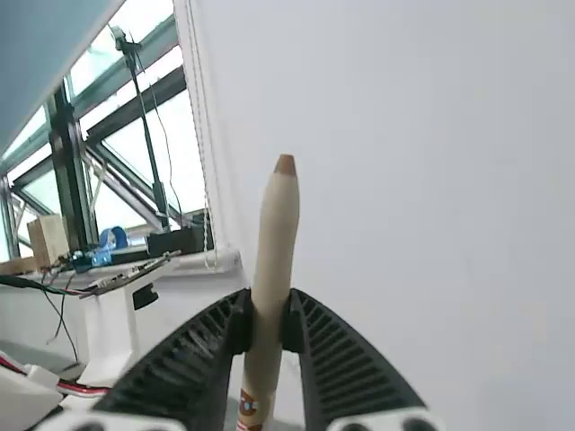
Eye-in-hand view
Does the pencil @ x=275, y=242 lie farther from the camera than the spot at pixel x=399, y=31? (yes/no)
no

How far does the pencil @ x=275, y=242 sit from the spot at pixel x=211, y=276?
66.8cm

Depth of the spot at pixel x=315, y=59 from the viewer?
56.5cm

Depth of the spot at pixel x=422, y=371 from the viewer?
49.4cm

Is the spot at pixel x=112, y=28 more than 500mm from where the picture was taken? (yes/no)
yes

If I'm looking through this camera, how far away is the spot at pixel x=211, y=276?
75.9cm

